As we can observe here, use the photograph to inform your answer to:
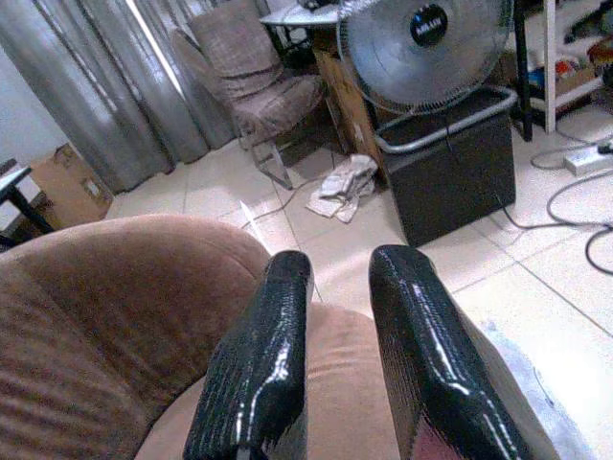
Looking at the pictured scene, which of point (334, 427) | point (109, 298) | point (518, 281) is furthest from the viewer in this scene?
point (518, 281)

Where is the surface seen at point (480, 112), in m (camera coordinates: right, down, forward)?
(0.464, -0.322, 1.058)

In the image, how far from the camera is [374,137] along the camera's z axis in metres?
1.212

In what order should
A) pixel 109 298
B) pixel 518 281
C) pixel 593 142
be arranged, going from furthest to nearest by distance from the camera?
1. pixel 593 142
2. pixel 518 281
3. pixel 109 298

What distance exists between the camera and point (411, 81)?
1039 mm

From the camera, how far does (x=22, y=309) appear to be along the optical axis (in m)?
0.564

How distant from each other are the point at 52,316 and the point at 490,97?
1162 mm

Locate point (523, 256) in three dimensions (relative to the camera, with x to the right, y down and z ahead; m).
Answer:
(0.574, 0.068, 1.046)

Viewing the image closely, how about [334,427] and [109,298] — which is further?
[109,298]

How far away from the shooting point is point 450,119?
3.574 feet

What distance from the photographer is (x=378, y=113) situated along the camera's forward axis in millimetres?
1281

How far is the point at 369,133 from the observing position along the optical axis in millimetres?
1411

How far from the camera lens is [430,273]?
8.0cm

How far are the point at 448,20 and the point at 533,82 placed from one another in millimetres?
618

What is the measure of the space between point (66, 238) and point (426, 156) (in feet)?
2.797

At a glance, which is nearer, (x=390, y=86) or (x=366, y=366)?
(x=366, y=366)

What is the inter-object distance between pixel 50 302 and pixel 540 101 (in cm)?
156.6

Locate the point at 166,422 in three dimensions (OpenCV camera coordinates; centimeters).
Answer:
(-23.4, 31.1, 63.2)

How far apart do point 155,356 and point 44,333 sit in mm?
161

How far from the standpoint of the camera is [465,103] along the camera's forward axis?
1.137m

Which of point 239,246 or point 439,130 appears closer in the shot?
point 239,246

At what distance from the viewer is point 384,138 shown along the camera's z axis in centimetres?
117.4

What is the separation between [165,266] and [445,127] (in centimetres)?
82.1
